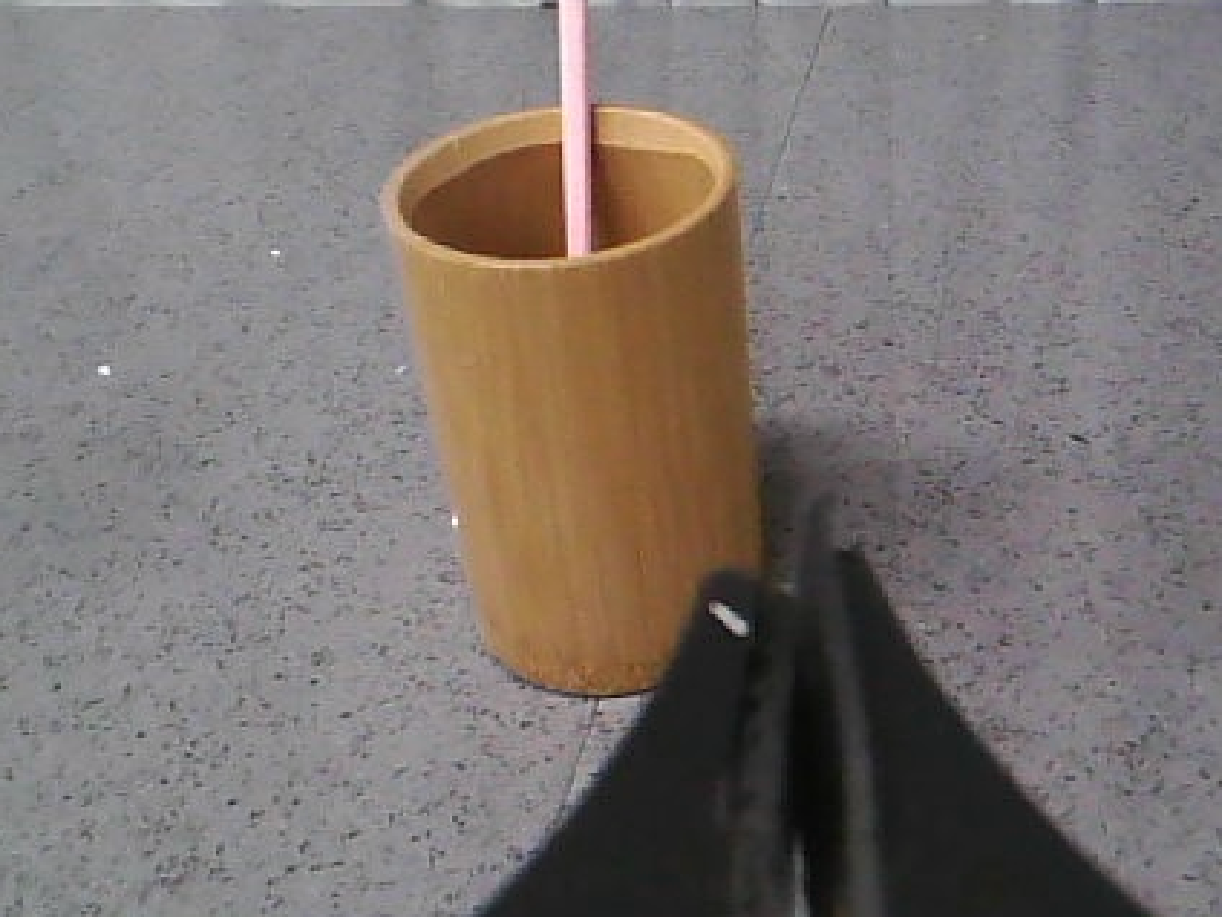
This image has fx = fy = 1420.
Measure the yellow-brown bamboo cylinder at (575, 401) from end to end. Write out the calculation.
Real span ≈ 14.8 cm
Edge pixels: (555, 109), (595, 693)
Span in pixels = √((595 - 555)² + (693 - 109)²) = 585 px
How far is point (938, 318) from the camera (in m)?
0.498
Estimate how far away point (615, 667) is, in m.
0.357
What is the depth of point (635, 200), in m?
0.362
